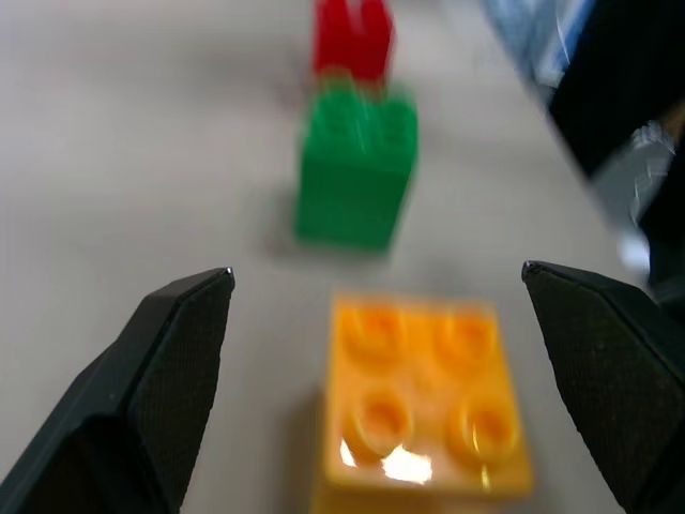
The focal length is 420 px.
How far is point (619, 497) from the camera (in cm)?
6.8
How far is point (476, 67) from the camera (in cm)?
24.5
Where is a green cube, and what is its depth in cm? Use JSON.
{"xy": [355, 165], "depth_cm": 11.6}
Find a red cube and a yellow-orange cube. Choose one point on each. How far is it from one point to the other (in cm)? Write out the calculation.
Red cube: at (352, 44), depth ≈ 16.4 cm
Yellow-orange cube: at (423, 402), depth ≈ 7.8 cm
Difference across the image ≈ 11.1 cm
Depth difference = 16.4 - 7.8 = 8.6 cm
Distance = √(difference across the image² + depth difference²) = √(11.1² + 8.6²) = 14.0 cm
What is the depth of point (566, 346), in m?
0.09
